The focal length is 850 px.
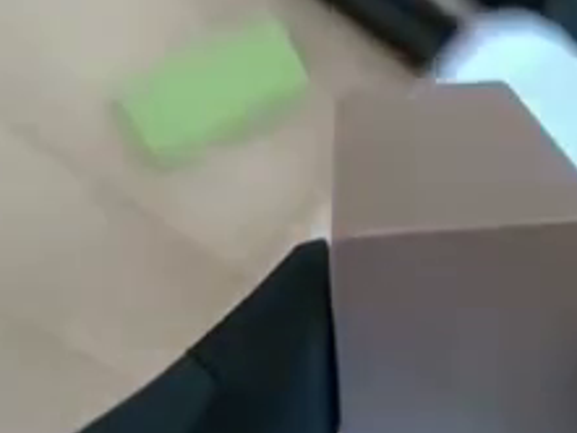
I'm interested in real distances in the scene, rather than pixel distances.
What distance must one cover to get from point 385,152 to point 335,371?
3.3cm

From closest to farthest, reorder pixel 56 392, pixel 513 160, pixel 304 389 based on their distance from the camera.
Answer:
pixel 304 389, pixel 513 160, pixel 56 392

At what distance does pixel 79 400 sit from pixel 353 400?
0.159 meters

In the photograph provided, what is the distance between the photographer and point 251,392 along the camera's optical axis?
2.76 inches

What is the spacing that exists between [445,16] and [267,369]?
216mm

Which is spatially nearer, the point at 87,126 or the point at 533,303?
the point at 533,303

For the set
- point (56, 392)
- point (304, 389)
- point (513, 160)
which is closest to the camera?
point (304, 389)

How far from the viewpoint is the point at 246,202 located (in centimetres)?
25.0

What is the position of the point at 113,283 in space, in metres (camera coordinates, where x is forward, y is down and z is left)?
(0.240, 0.018, 0.047)

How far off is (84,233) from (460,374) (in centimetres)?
16.7

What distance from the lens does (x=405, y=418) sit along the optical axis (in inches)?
3.61

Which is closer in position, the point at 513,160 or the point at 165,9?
the point at 513,160

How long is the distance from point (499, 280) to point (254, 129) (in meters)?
0.172

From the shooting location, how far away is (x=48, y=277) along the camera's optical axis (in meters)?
0.236

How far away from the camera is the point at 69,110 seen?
0.788 ft

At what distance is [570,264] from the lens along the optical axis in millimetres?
84

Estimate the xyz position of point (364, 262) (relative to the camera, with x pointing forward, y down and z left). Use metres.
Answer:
(0.086, 0.005, -0.008)

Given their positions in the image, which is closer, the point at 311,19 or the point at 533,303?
the point at 533,303

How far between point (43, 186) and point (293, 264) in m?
0.153

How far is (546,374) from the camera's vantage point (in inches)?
3.47

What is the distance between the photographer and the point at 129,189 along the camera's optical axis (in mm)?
242

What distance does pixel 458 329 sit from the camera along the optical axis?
8.8cm

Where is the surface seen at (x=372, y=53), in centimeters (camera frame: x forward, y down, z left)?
(26.3, -5.1, -2.7)
